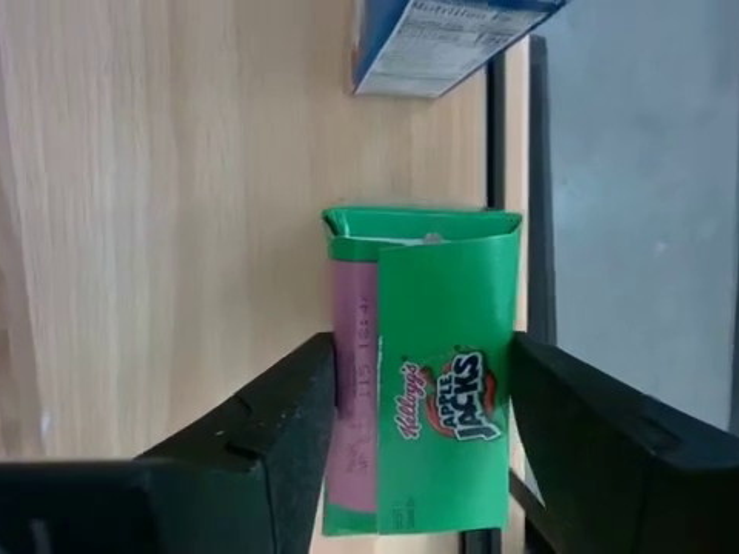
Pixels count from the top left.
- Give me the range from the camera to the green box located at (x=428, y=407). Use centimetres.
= 9.7
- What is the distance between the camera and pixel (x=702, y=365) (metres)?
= 1.310
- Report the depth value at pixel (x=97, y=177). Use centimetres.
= 20.6
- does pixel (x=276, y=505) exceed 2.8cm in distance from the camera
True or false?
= True.
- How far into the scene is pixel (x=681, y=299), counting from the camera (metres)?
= 1.273
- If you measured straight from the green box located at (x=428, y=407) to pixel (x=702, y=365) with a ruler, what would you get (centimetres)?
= 151.6
